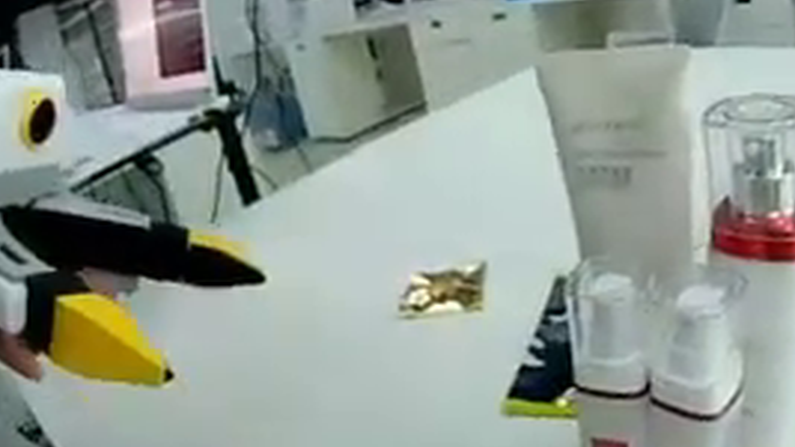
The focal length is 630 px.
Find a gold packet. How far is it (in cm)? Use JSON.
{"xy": [454, 290], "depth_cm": 47.9}
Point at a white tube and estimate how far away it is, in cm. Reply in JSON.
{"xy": [617, 99], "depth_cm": 21.6}
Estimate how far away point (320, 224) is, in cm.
68.1
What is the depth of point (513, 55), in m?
2.817
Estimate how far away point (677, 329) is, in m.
0.184
